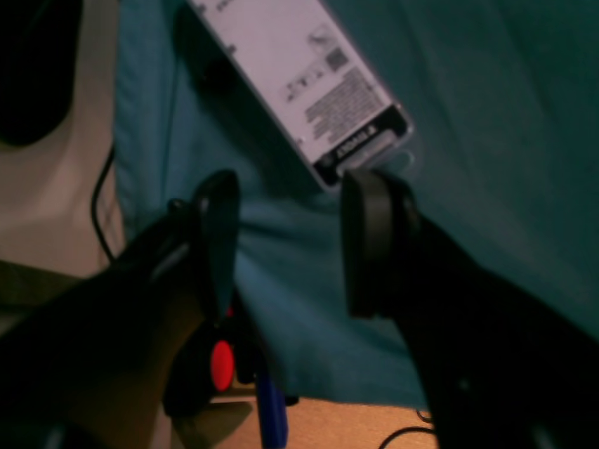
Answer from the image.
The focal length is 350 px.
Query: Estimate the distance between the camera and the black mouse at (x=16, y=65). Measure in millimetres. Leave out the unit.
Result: 207
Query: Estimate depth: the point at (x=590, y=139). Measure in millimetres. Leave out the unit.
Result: 148
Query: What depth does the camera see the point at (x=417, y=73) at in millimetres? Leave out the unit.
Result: 160
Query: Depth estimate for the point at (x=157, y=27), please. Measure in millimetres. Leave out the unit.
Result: 174
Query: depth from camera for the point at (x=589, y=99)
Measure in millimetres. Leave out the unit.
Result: 147
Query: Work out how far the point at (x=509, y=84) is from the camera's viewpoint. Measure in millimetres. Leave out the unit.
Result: 153
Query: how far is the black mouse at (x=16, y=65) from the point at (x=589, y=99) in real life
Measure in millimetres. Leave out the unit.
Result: 305
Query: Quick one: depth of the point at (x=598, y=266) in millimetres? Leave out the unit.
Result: 152
